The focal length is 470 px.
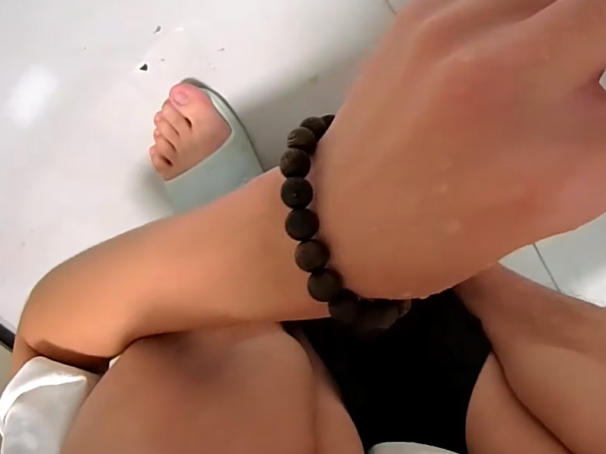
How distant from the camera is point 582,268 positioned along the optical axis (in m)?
0.693

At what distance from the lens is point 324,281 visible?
13.9cm

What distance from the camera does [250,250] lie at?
17.1 cm

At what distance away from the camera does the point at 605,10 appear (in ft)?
0.247

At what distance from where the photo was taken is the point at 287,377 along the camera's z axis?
0.227m

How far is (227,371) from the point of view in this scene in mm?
213

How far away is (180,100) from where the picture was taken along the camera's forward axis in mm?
419

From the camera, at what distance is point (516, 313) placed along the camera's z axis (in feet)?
1.069
